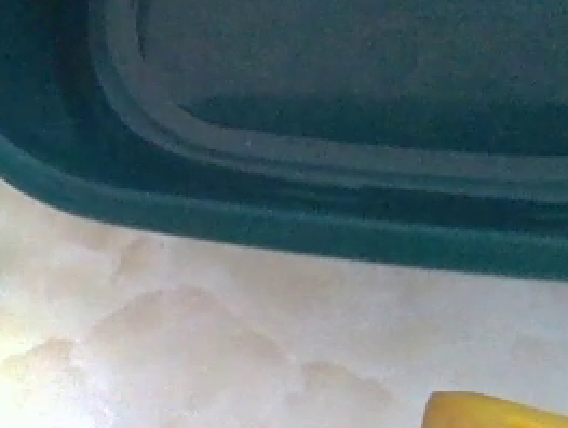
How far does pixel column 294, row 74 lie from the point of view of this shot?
The depth is 7.3 inches.
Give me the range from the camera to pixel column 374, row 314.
It's 7.3 inches away.
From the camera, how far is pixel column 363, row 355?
I'd say 7.3 inches.
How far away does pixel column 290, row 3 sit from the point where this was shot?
Maybe 7.4 inches.
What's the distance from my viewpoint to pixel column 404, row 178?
Approximately 7.1 inches.
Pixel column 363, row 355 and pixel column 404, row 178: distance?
They're about 1.5 inches apart.
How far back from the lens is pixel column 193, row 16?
It's about 7.5 inches away.
